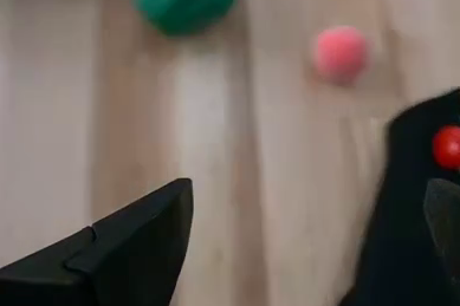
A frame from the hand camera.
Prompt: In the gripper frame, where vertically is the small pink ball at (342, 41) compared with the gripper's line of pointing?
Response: up by 3.0 cm

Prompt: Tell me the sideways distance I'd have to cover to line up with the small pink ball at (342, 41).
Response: right by 2.3 cm

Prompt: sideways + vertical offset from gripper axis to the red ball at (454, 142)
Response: right by 8.9 cm and down by 2.5 cm

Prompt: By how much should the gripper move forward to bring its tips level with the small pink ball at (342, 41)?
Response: approximately 12.6 cm

